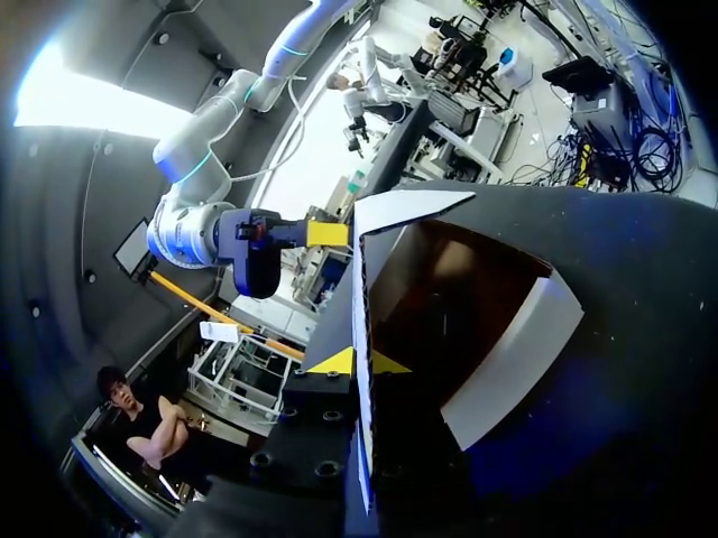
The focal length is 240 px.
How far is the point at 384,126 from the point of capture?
12.998ft

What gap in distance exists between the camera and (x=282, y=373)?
3.205 metres

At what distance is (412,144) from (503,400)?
4.540 ft

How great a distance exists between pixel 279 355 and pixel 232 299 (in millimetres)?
2048

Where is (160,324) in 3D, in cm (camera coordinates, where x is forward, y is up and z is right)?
(264.1, -96.3, -314.0)

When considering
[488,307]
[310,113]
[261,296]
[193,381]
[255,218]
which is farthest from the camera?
[310,113]

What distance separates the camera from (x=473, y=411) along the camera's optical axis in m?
0.100

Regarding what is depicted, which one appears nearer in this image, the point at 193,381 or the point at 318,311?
the point at 193,381

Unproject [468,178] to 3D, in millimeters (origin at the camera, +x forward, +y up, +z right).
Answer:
(1629, 658, 834)

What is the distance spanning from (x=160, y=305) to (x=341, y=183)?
4045 millimetres

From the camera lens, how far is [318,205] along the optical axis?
474.4 centimetres

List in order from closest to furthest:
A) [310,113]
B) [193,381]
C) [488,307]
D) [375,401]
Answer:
[375,401] < [488,307] < [193,381] < [310,113]

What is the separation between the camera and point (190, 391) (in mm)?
2306

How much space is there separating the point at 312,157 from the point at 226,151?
1.759 metres

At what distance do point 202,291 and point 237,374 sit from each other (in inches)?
93.67

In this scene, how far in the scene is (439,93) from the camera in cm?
147.9

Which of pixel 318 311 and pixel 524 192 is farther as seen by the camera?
pixel 318 311

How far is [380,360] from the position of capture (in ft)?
0.315

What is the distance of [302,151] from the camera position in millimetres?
4388

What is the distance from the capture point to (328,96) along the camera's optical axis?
4045 millimetres

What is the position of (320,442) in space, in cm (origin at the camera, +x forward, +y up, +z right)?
(5.4, -5.2, -1.2)

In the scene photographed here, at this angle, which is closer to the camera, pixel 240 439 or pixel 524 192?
pixel 524 192

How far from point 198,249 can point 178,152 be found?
0.197 meters
